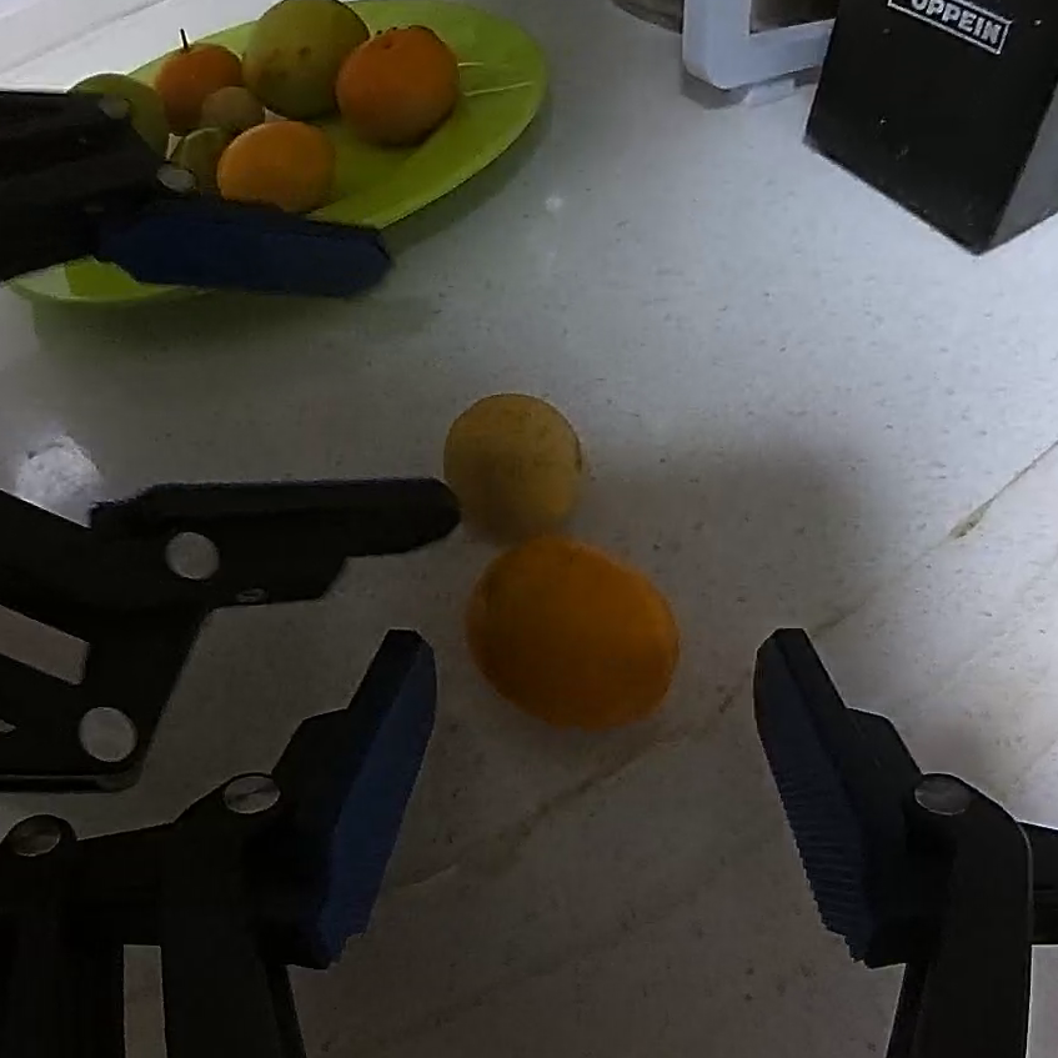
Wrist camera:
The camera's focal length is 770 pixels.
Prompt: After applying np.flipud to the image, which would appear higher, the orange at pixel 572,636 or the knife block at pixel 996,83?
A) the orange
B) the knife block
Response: A

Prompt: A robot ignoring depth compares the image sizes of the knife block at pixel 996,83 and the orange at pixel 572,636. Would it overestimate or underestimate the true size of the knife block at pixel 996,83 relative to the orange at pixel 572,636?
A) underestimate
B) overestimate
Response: A

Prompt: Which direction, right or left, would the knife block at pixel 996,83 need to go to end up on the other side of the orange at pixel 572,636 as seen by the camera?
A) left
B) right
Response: A

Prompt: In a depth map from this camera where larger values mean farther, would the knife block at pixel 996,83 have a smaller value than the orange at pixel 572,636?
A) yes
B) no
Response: B

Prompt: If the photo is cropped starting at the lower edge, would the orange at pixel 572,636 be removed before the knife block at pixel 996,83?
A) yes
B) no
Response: A

